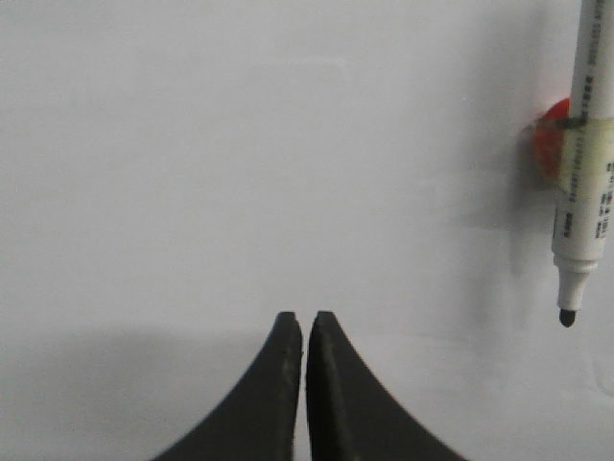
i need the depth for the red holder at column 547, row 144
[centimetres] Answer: 15.6
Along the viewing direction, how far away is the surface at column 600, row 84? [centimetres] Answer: 13.5
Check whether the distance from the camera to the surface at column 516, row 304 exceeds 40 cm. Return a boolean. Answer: false
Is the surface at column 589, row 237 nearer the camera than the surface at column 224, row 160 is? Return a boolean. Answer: true
